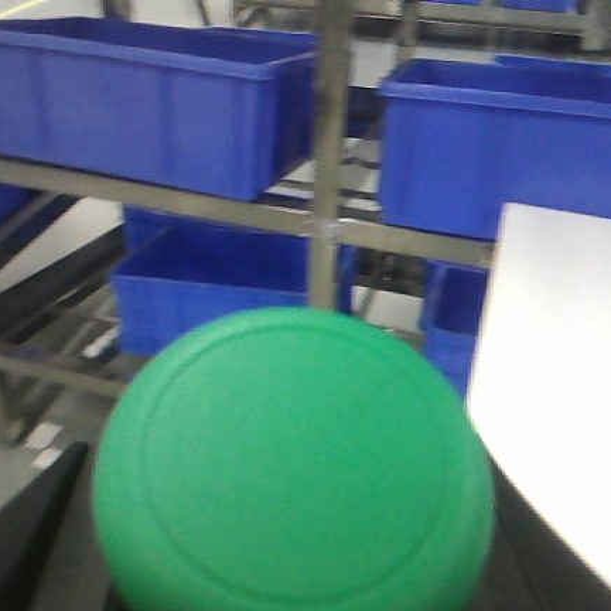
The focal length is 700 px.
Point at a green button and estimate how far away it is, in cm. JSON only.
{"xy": [292, 488], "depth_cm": 7.4}
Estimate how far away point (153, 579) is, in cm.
7.0
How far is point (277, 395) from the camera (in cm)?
8.0
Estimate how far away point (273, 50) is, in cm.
114.4
